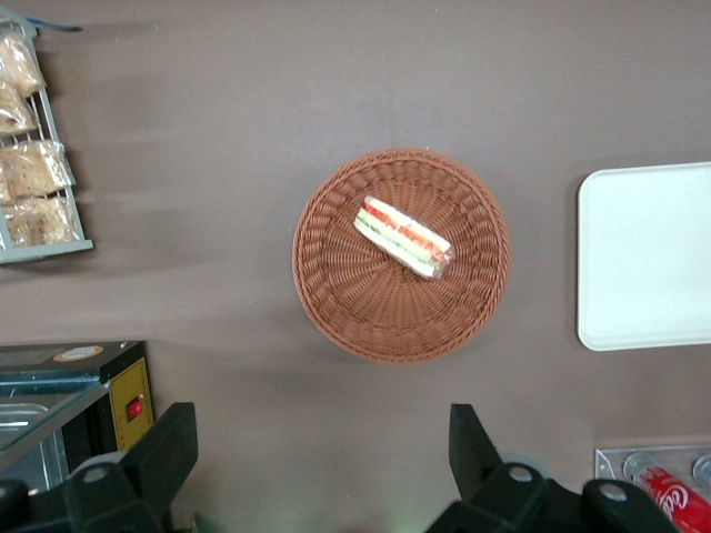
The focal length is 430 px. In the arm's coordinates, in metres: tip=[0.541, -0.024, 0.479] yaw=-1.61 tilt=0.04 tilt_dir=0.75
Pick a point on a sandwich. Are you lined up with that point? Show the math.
Sandwich: pixel (403, 237)
Spot straight below the gripper: (357, 264)
Gap right in the image ≈ 0.059 m
Gap up in the image ≈ 0.044 m
Image right, in the arm's axes = (cos(yaw), sin(yaw)) = (cos(-1.61), sin(-1.61)) = (-0.039, -0.999)
Image up, in the arm's axes = (-sin(yaw), cos(yaw)) = (0.999, -0.039)
Move = gap right × image right + gap up × image up = 0.059 × (-0.039, -0.999) + 0.044 × (0.999, -0.039) = (0.042, -0.061) m
New position = tip + move = (0.541, -0.024) + (0.042, -0.061) = (0.583, -0.085) m
Length of the move = √(0.042² + (-0.061)²) = 0.074 m
Lined up (within 0.02 m)? 0.074 ≥ 0.02, so no
